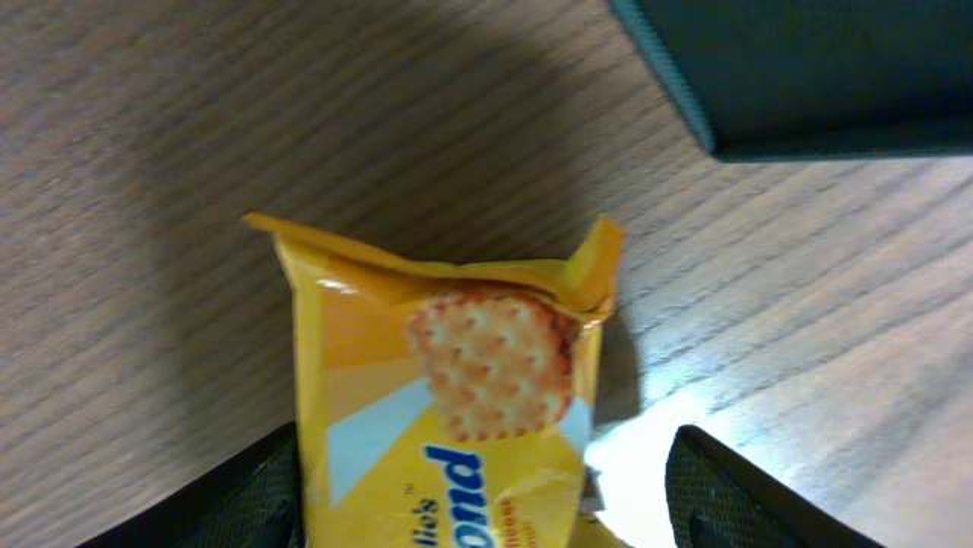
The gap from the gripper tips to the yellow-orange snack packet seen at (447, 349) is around 3 centimeters.
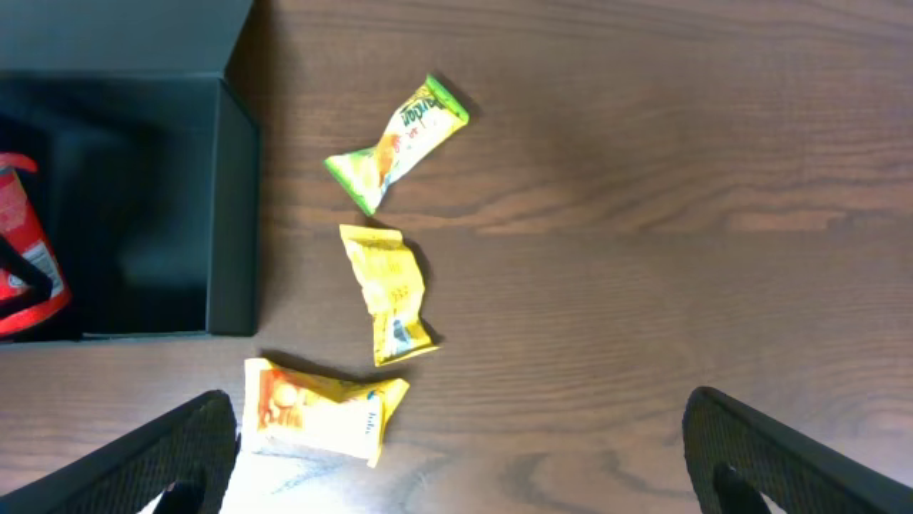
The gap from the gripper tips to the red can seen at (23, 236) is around 34 centimeters.
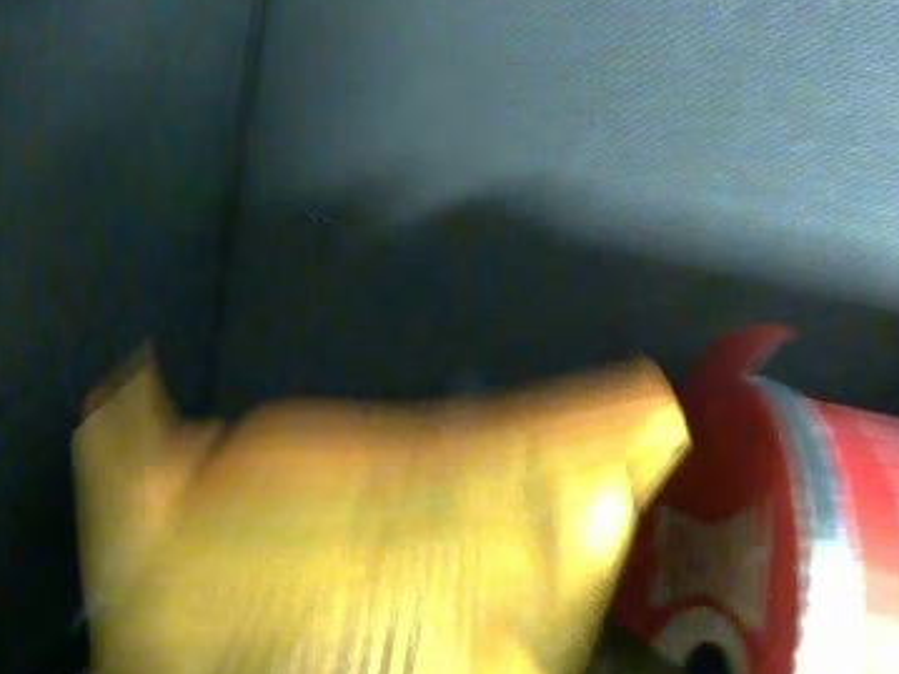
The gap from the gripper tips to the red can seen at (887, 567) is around 6 centimeters.
